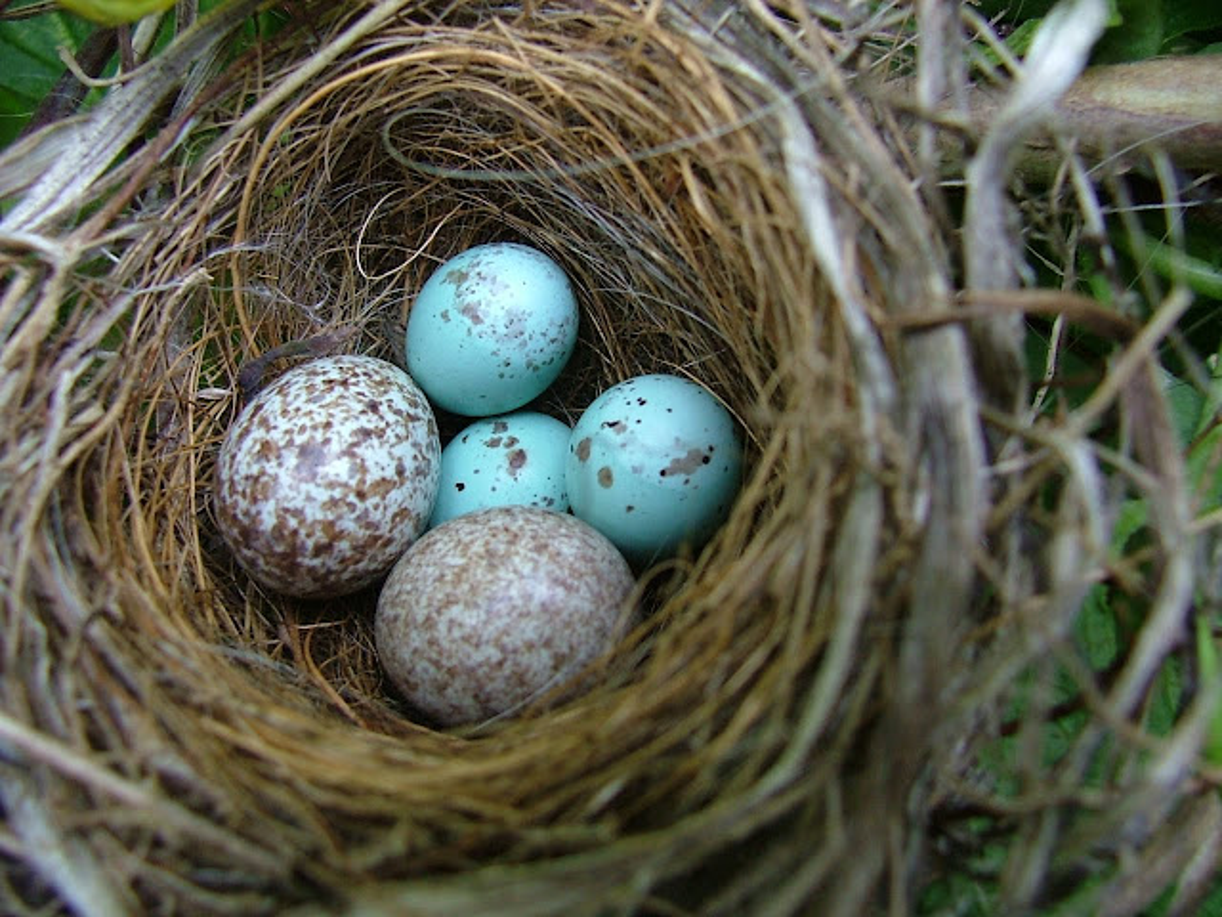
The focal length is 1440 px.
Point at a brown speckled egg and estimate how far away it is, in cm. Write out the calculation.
Location: (499, 610)
Endpoints: (382, 663), (621, 556)
Span in pixels = √((621 - 382)² + (663 - 556)²) = 262 px
Real span ≈ 2.0 cm
Depth = focal length · real span / span in pixels = 1440 · 2.0 / 262 = 11.0 cm
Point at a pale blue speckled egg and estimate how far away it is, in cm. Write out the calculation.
Location: (653, 465)
Endpoints: (627, 556), (682, 379)
Span in pixels = √((682 - 627)² + (556 - 379)²) = 185 px
Real span ≈ 1.5 cm
Depth = focal length · real span / span in pixels = 1440 · 1.5 / 185 = 11.7 cm
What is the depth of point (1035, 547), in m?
0.09
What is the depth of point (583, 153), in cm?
11.8
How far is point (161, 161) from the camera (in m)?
0.12
